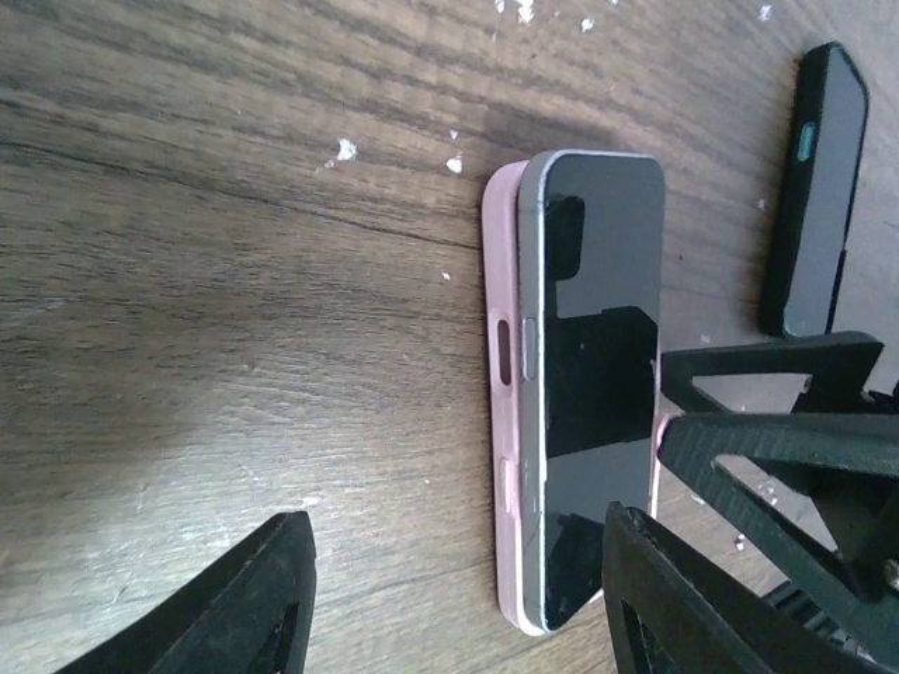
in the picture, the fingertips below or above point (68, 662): above
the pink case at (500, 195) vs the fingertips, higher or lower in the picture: higher
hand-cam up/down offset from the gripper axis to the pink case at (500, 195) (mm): 45 up
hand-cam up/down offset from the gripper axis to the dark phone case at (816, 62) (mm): 84 up
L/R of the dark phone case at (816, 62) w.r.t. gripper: right
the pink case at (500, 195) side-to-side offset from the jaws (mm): 12 right
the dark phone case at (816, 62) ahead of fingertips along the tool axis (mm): 234
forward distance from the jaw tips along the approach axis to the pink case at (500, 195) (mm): 80
